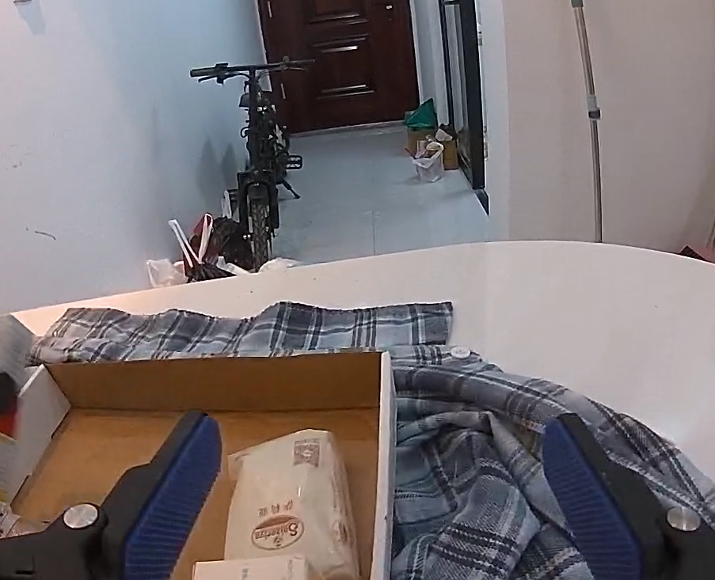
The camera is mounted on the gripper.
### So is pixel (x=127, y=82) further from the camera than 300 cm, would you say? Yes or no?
No

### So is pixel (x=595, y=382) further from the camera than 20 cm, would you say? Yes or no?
Yes

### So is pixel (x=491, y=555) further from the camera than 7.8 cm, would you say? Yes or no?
Yes

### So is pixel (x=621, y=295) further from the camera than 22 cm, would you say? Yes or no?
Yes

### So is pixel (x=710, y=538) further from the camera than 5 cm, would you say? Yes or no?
Yes

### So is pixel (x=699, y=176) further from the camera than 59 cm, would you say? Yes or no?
Yes

